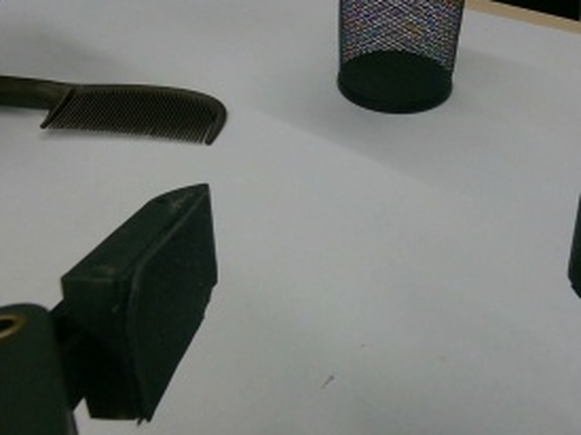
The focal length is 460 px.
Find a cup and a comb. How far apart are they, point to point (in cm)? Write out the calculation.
Cup: pixel (396, 24), depth ~ 26.8 cm
Comb: pixel (138, 112), depth ~ 29.2 cm
Gap across the image ~ 16.9 cm
Depth gap = 29.2 - 26.8 = 2.4 cm
Straight-line distance = sqrt(gap across the image**2 + depth gap**2) = sqrt(16.9**2 + 2.4**2) = 17.1 cm
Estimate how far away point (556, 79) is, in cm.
34.9
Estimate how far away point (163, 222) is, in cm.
7.6
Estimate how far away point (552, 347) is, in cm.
18.3
